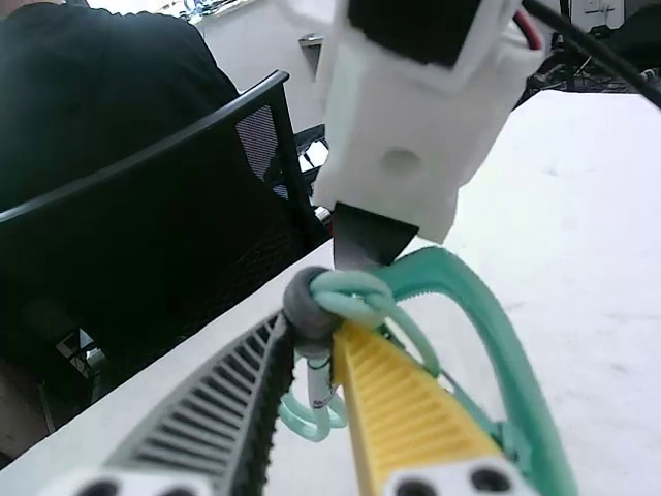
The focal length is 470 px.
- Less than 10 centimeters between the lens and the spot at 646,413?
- No.
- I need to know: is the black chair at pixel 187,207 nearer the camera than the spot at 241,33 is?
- Yes.
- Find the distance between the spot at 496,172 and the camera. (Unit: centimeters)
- Roughly 59.7 centimeters.
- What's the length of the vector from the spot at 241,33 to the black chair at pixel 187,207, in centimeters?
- Straight line: 175.3 centimeters.
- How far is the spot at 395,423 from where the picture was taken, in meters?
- Estimated at 0.081 meters.
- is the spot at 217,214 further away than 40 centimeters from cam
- Yes.
